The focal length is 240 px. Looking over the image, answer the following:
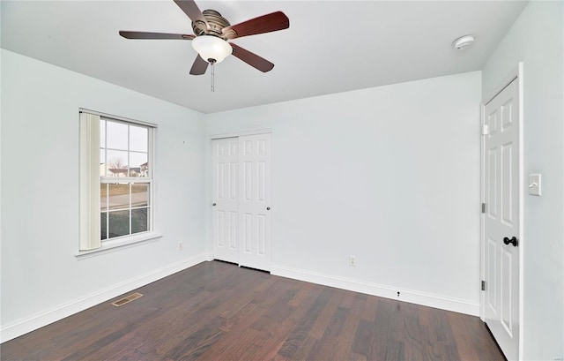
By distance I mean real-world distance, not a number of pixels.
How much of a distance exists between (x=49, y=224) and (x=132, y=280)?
1.17 m

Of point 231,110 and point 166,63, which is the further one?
point 231,110

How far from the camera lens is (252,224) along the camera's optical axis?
151 inches

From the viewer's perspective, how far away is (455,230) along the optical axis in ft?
8.43

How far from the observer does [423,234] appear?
106 inches

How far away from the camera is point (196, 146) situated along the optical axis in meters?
4.06

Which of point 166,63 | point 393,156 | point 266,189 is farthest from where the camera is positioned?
point 266,189

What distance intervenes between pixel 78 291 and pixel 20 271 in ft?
1.88

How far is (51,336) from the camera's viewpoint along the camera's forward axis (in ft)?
7.07

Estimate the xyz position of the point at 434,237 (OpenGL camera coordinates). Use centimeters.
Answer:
(170, -64, -266)

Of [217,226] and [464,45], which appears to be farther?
[217,226]

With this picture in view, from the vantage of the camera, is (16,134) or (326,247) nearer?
(16,134)

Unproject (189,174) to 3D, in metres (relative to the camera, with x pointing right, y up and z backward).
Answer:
(-1.53, 0.10, -3.95)

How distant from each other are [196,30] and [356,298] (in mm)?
3071

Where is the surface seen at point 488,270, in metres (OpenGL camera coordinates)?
(1.97, -0.86, -2.27)

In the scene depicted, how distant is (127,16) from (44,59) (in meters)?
1.35

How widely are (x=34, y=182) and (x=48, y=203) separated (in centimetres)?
23

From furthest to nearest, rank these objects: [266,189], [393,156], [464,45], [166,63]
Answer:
[266,189] > [393,156] > [166,63] > [464,45]

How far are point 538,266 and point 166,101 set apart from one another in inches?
166

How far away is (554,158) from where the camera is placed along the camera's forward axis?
1.29m

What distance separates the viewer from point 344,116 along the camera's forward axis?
313 centimetres

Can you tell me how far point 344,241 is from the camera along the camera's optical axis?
3.12 metres

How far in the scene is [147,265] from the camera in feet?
10.8
